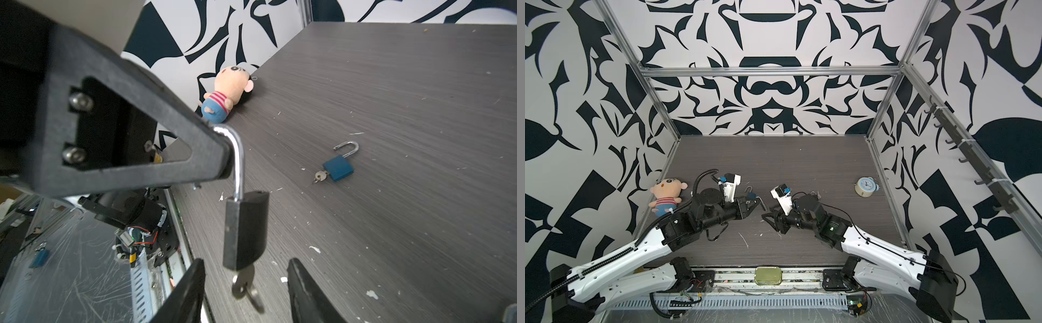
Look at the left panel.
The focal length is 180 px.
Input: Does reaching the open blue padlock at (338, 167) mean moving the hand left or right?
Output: right
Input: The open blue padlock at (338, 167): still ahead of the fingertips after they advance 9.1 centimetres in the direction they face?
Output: yes
